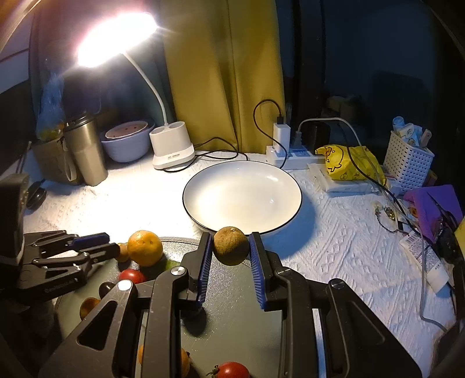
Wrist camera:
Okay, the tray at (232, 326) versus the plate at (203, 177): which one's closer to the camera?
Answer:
the tray
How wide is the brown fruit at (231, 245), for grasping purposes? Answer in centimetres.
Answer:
2.3cm
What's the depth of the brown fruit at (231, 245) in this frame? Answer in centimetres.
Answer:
10.6cm
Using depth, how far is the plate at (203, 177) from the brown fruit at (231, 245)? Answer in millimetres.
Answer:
218mm
